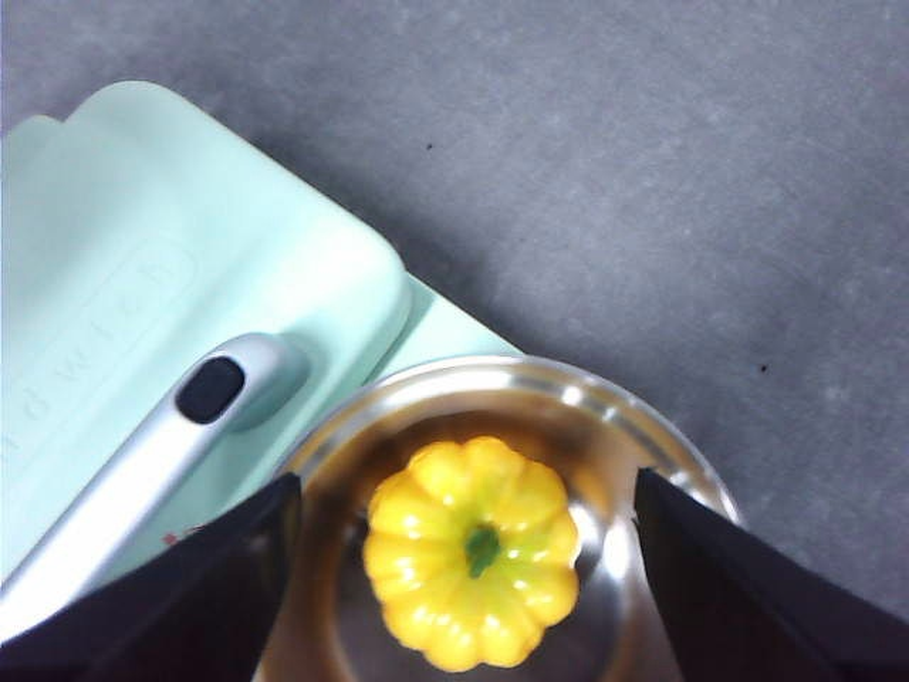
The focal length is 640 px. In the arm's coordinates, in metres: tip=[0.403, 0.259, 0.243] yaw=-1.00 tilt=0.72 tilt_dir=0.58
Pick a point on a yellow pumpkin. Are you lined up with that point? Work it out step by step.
Yellow pumpkin: pixel (472, 551)
Spot straight below the gripper: (467, 526)
Error right in the image ≈ 0.001 m
Error up in the image ≈ -0.008 m
Image right, in the arm's axes = (cos(yaw), sin(yaw)) = (cos(-1.00), sin(-1.00)) = (0.540, -0.841)
Image up, in the arm's axes = (-sin(yaw), cos(yaw)) = (0.841, 0.540)
Move = error right × image right + error up × image up = 0.001 × (0.540, -0.841) + (-0.008) × (0.841, 0.540) = (-0.006, -0.005) m
New position = tip + move = (0.403, 0.259) + (-0.006, -0.005) = (0.397, 0.254) m
Distance to move = √((-0.006)² + (-0.005)²) = 0.008 m
Lined up (within 0.02 m)? 0.008 < 0.02, so yes
